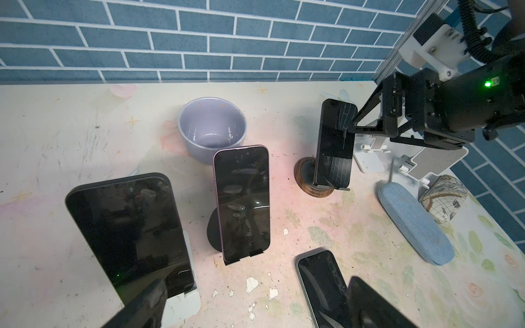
> gripper has to go right for the white stand @ (183, 305)?
no
> what's the forward distance to the white stand @ (183, 305) from the fingertips along the approach axis
I need it in mm. No need to be exact. Write numbers in words.
ninety-one millimetres
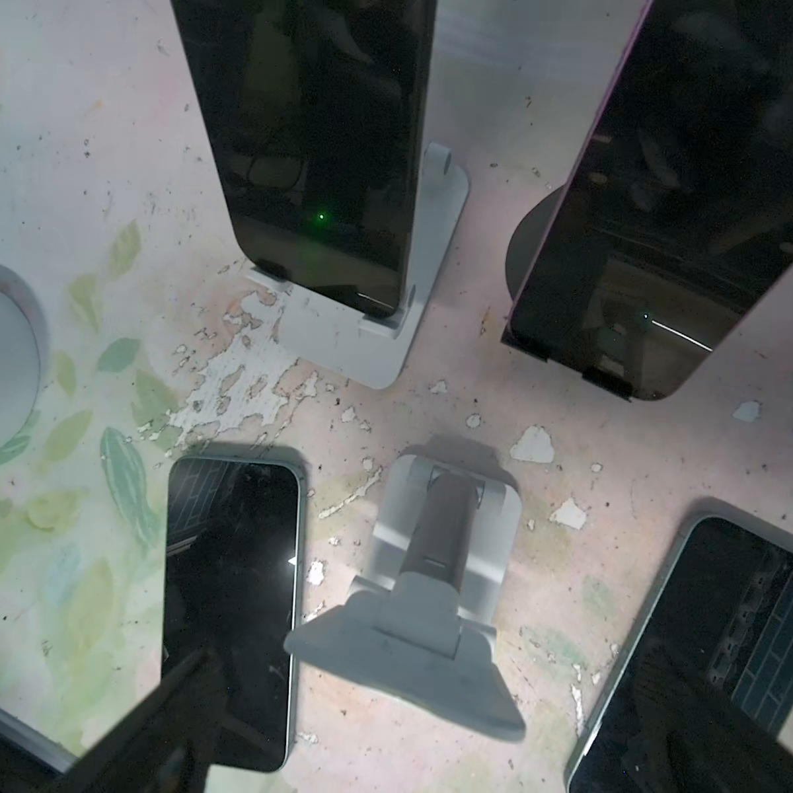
> gripper has to go right for the white stand @ (357, 345)?
no
> what's the forward distance to the white stand @ (357, 345) from the fingertips along the approach axis
I need it in mm. No need to be exact. Write numbers in words.
one hundred fifty-two millimetres
